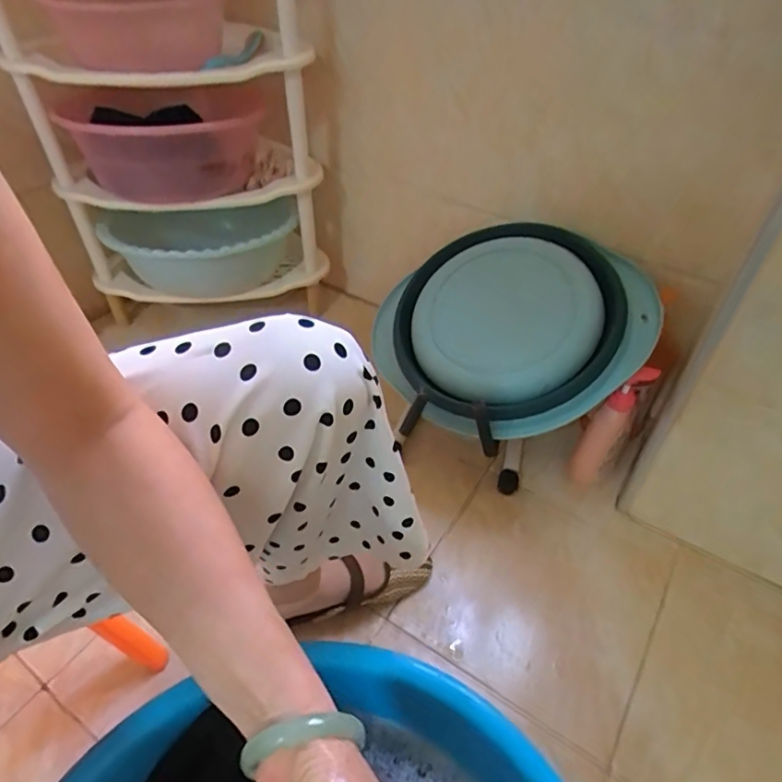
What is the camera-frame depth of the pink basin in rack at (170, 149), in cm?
95.7
